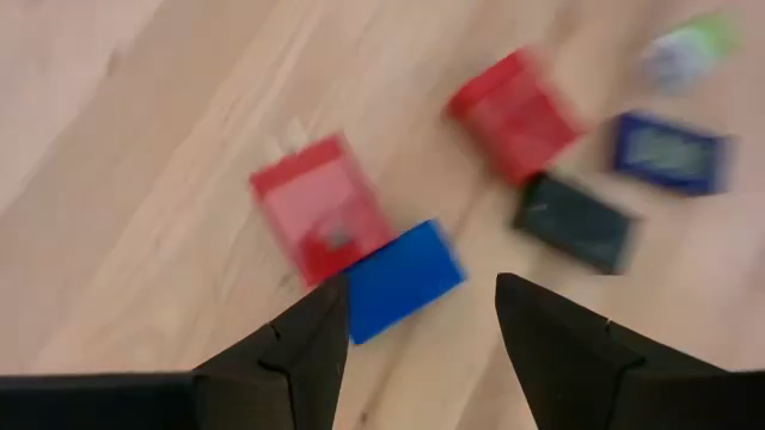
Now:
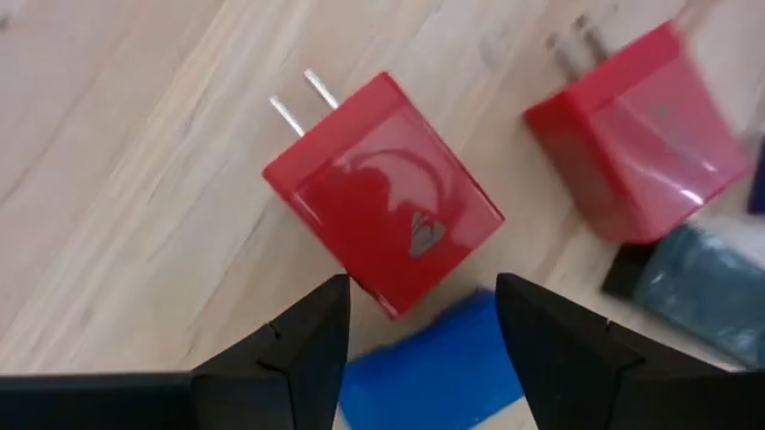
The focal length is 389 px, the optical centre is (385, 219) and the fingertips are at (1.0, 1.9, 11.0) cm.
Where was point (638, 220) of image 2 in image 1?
[514, 165]
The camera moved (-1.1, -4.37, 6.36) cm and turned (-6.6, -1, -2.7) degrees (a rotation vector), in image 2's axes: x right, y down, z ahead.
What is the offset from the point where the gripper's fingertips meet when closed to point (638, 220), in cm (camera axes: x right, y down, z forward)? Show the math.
In image 1: (514, 165)
Lens distortion: small
Without the rotation = (514, 165) rotated by (6.6, 1, 2.7) degrees = (528, 124)
Parallax in x = 528 - 638 = -110 px
Pixels from centre = 528 - 385 = 143 px
Depth = (focal length · move right - pixels from centre · move ahead) / parallax = (389 · (-1.1) - 143 · 6.36) / (-110) = (-427.9 - 909.48) / (-110) = -1337.38 / (-110) = 12.2 cm
Right of the camera = (x - centre x) · depth / focal length = (638 - 385) · 12.2 / 389 = 7.9 cm
Down from the camera = (y - centre y) · depth / focal length = (220 - 219) · 12.2 / 389 = 0.0 cm
From the fingertips = (right, down, depth) - fingertips = (7.9, 0.0, 12.2) - (1.0, 1.9, 11.0) = (6.9, -1.9, 1.2) cm
Would closing now pinch that exact spot? no
